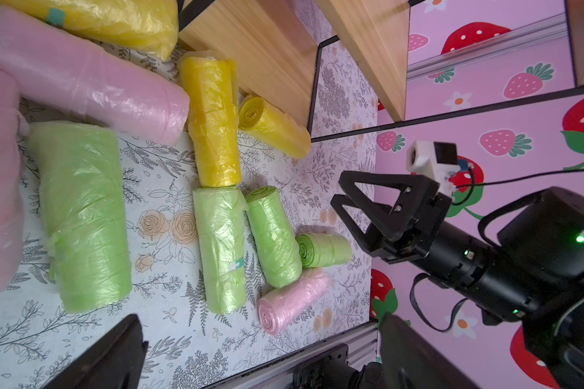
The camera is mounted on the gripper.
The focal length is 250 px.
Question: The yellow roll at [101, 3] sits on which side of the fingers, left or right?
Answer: left

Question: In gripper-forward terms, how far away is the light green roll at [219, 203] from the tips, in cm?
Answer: 17.8

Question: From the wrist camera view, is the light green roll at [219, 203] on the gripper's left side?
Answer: yes

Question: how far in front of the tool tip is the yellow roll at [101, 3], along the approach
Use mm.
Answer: 179

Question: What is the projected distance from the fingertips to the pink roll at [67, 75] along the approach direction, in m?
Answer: 0.134

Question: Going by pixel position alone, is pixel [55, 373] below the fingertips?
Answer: yes

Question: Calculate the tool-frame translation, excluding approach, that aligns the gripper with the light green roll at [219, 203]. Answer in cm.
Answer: 5.3 to the left and 5.7 down

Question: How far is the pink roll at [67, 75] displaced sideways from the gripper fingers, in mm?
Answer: 146 to the left

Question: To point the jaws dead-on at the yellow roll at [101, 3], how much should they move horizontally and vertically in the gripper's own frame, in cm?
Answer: 13.3 to the left and 12.0 up

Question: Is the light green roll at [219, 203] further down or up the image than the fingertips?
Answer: up

